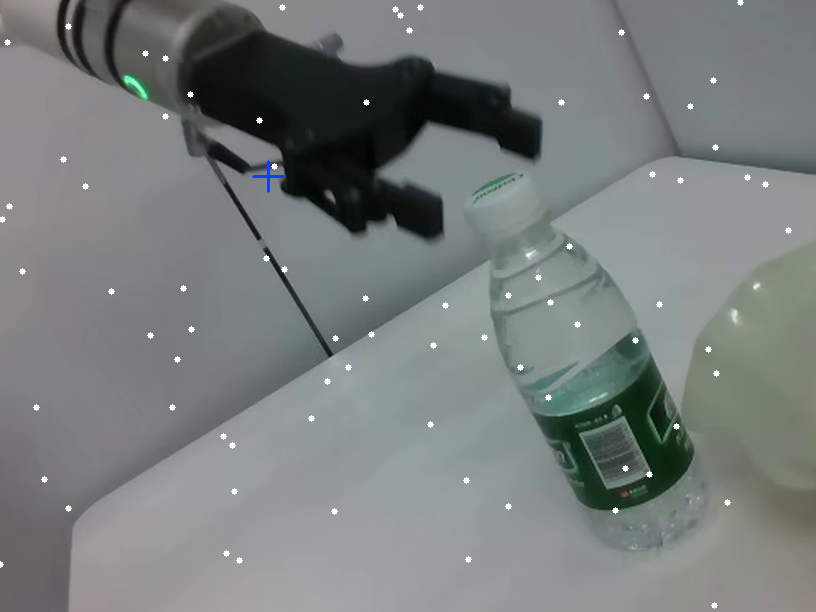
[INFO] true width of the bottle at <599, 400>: 58 millimeters.
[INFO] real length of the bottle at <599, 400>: 181 millimeters.
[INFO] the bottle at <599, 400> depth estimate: 416 millimeters.
